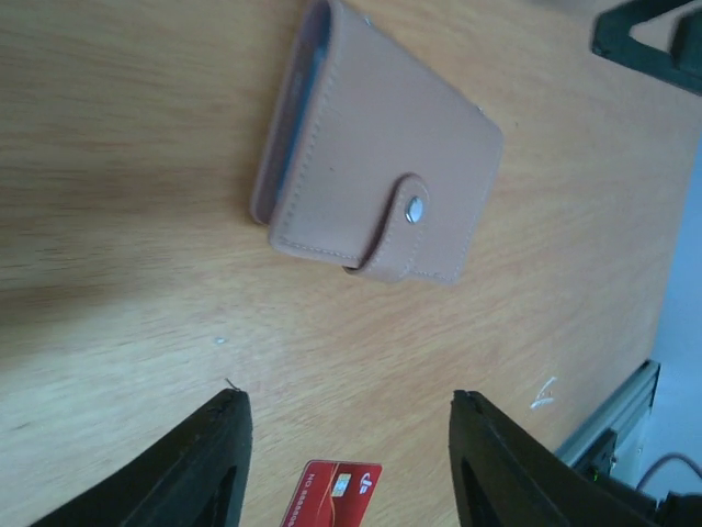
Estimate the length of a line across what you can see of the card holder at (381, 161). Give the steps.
True span: about 7.5 cm
Opposite edges: (345, 267), (411, 56)
Span in the image = sqrt((411 - 345)^2 + (267 - 56)^2) = 221 px
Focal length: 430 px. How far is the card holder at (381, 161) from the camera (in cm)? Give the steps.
Distance = focal length * true span / span in the image = 430 * 7.5 / 221 = 14.6 cm
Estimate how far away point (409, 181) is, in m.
0.153
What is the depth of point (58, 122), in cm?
9.8
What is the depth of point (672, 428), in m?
0.655
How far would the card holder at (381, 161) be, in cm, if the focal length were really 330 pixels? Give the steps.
Distance = focal length * true span / span in the image = 330 * 7.5 / 221 = 11.2 cm
